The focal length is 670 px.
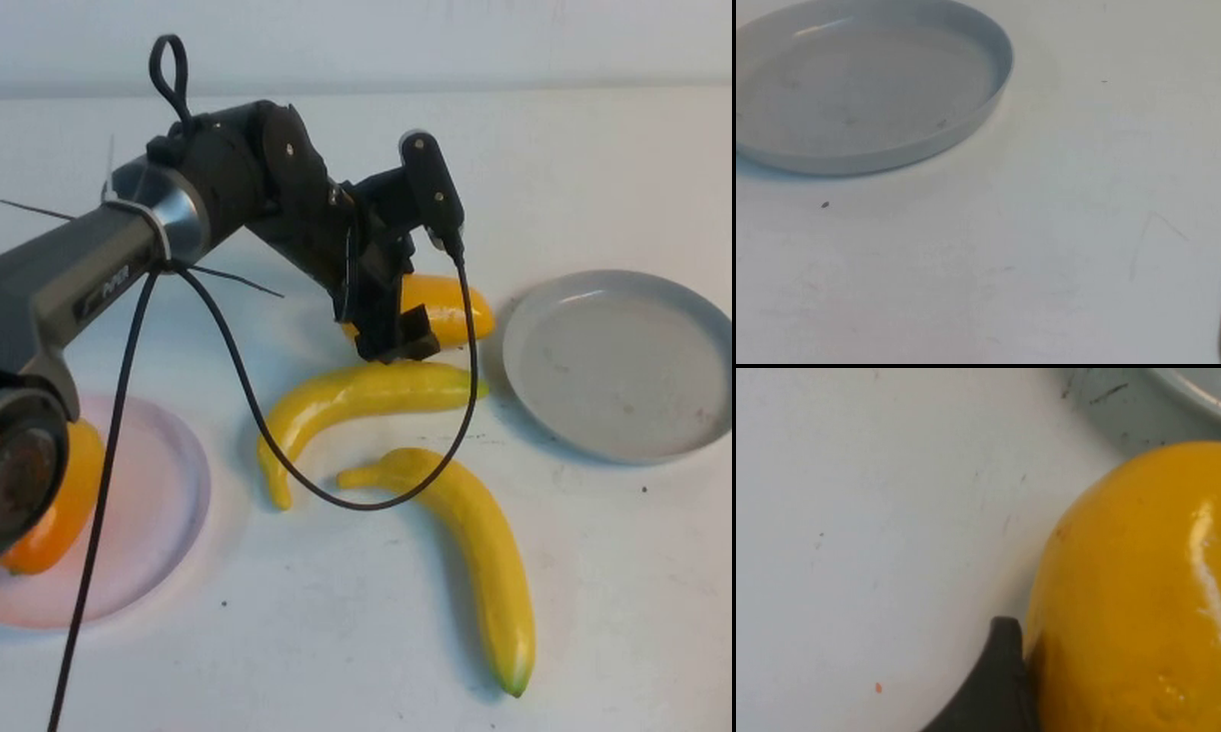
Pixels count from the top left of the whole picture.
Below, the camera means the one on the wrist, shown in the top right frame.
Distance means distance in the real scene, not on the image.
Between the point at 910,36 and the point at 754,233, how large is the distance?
0.663ft

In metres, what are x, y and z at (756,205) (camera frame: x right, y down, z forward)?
(-0.112, 0.012, 0.350)

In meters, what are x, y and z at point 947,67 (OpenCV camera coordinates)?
(-0.020, -0.076, 0.447)

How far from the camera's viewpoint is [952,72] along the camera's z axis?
1.445 feet

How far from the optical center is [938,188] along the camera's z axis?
355 millimetres

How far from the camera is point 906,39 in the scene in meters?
0.476

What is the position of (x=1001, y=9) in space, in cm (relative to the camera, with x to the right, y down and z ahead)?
(1.7, -13.0, 50.9)

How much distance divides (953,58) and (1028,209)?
15.5cm

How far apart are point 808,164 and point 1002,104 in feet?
0.405

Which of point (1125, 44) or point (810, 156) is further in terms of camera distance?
point (1125, 44)

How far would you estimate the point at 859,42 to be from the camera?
473 mm

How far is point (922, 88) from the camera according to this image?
1.404 ft

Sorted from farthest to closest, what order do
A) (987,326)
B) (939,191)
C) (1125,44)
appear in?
(1125,44) > (939,191) > (987,326)

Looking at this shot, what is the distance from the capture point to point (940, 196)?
349mm

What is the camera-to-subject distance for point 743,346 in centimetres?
28.3

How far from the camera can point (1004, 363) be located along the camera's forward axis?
27.2 cm

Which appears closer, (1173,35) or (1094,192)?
(1094,192)

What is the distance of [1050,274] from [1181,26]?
0.260 m

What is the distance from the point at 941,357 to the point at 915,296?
0.112 feet

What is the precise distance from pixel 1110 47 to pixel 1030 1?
89 mm

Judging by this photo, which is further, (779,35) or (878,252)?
(779,35)

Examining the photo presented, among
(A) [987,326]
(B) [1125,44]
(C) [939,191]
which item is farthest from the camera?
(B) [1125,44]

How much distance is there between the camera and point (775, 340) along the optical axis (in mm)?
285
